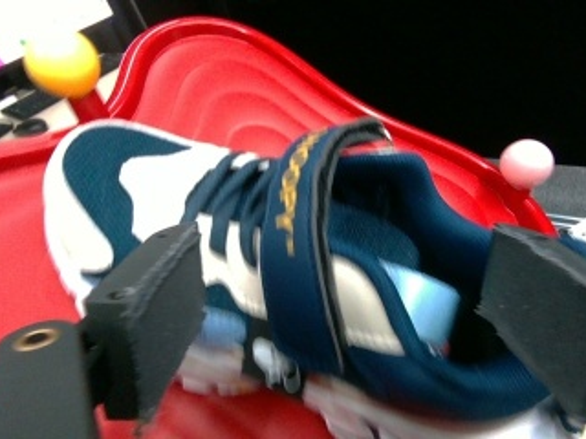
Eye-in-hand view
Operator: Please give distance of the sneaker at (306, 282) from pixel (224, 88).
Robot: 19.9 centimeters.
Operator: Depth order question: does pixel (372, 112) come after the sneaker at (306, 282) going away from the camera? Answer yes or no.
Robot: Yes.
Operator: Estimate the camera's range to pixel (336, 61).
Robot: 150.8 centimeters.
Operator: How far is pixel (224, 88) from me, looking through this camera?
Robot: 26.7 centimeters.
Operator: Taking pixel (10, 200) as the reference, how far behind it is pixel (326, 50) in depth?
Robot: 129.9 centimeters.
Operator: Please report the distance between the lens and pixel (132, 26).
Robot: 171.8 centimeters.
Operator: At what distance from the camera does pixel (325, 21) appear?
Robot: 141.0 centimeters.
